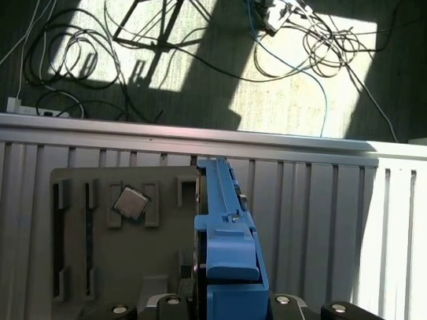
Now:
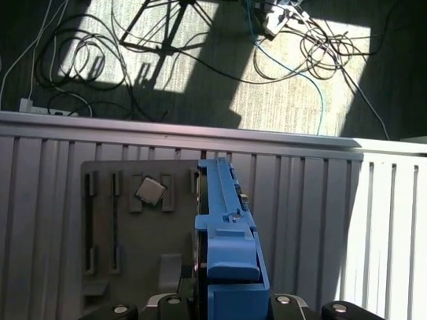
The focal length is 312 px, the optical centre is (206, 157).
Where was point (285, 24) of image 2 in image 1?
[286, 19]
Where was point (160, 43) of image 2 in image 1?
[155, 39]
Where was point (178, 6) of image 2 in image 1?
[174, 0]
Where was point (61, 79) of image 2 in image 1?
[51, 77]
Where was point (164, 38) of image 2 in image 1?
[160, 34]
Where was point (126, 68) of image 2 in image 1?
[119, 66]
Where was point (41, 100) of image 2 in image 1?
[29, 99]
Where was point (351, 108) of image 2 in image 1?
[356, 107]
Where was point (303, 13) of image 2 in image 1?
[306, 7]
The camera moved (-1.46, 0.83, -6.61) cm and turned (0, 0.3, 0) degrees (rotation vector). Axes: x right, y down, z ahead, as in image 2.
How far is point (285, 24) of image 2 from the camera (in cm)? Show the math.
Same point in image 1: (286, 19)
Lens distortion: small
Corrected for the turn = (286, 19) rotated by (0, -0.3, 0) degrees = (284, 19)
Shift in y = 19 − 24 = -5 px, too small to triangulate
Depth ≈ 135.4 cm
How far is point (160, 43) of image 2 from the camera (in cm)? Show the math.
Same point in image 1: (155, 39)
Lens distortion: small
Corrected for the turn = (155, 39) rotated by (0, -0.3, 0) degrees = (153, 39)
Shift in x = 153 − 160 = -7 px, too small to triangulate
Depth ≈ 131.3 cm
